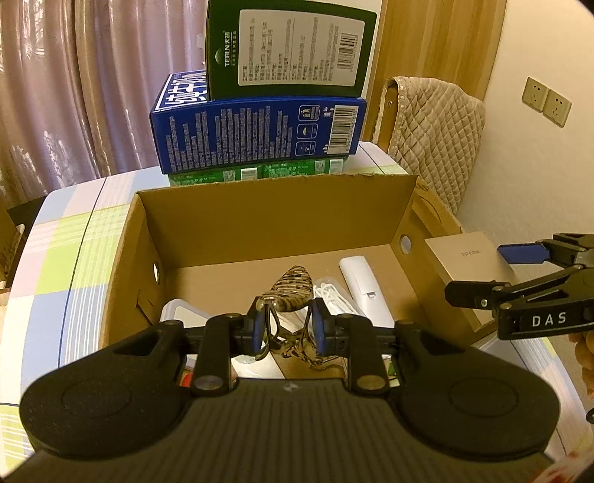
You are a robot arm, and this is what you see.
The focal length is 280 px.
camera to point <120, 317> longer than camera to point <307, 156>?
Nope.

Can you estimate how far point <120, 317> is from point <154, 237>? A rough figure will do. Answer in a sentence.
The 3D distance between point <154, 237> and point <120, 317> comes to 14 cm.

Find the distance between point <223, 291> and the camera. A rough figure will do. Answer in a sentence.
The range from the camera to point <223, 291> is 33 cm.

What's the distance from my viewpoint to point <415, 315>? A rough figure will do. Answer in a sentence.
In camera coordinates, point <415, 315> has a depth of 32 cm.

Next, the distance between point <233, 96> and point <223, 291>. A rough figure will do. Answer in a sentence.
distance from point <233, 96> to point <223, 291> is roughly 24 cm

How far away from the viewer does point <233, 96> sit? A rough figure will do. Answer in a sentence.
The distance between the lens and point <233, 96> is 29 cm.

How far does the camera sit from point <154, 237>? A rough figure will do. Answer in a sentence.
The distance between the lens and point <154, 237> is 30 cm.

